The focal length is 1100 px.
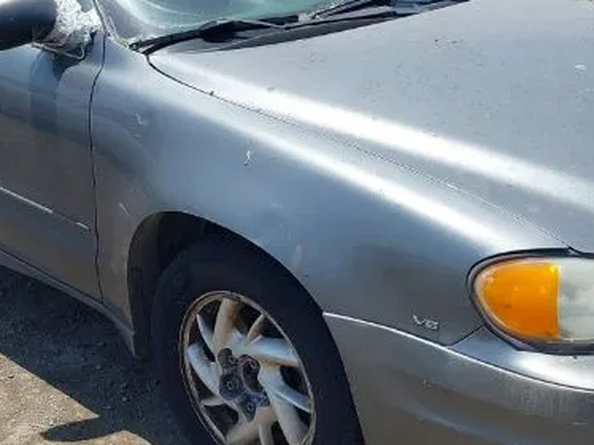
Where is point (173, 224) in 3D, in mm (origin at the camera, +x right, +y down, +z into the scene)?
(-315, 4, 2861)

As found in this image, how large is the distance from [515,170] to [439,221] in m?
0.23

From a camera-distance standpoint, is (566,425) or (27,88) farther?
(27,88)

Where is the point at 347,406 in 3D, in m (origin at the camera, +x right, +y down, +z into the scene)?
(0.11, 0.41, 2.50)

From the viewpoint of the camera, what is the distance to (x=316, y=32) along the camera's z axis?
304 cm

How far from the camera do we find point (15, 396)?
347 centimetres

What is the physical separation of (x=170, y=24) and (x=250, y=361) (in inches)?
37.5

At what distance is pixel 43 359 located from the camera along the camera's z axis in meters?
3.67

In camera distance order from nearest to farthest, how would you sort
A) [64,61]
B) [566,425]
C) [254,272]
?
[566,425] → [254,272] → [64,61]

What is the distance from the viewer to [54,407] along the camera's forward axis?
340 centimetres

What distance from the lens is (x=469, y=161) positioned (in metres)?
2.40

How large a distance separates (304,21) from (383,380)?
117 cm

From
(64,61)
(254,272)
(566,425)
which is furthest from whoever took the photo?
(64,61)

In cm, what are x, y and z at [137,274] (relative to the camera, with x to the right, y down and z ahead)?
(-43, 14, 300)

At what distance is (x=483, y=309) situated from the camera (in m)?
2.22

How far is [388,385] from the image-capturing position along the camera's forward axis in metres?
2.37

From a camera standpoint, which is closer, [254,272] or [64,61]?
[254,272]

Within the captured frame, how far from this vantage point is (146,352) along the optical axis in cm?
314

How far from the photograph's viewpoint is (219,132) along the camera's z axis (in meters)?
2.65

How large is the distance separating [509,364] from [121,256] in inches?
47.0

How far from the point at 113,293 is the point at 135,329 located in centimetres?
12

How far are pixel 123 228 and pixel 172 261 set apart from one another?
0.16 meters
